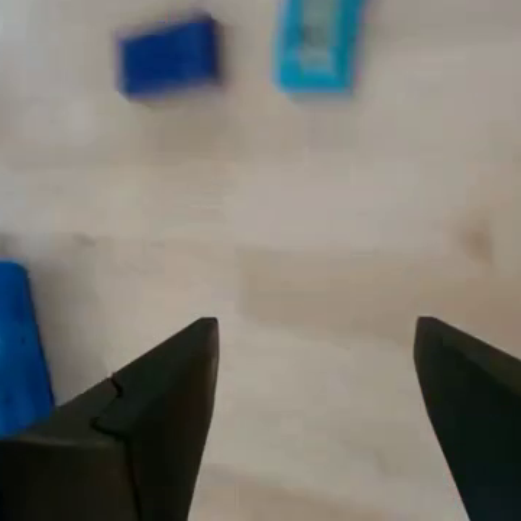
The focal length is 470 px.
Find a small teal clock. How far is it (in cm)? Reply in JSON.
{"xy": [307, 44], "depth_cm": 22.5}
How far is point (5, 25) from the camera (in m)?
0.328
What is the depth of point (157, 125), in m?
0.280
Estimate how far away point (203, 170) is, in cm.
27.0
